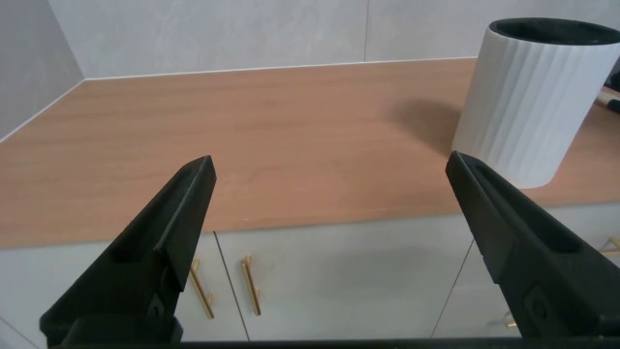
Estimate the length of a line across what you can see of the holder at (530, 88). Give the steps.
Real size ≈ 15.1 cm
Edges: (477, 59), (584, 118)
Size in pixels = sqrt((584 - 477)^2 + (118 - 59)^2) = 122 px
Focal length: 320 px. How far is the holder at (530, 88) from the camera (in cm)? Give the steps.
Distance from the camera = focal length * real size / size in pixels = 320 * 15.1 / 122 = 39.6 cm
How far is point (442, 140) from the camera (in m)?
0.56
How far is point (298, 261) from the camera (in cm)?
49.1
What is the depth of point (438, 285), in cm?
58.9
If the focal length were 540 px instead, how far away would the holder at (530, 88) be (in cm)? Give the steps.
Distance from the camera = focal length * real size / size in pixels = 540 * 15.1 / 122 = 66.8 cm
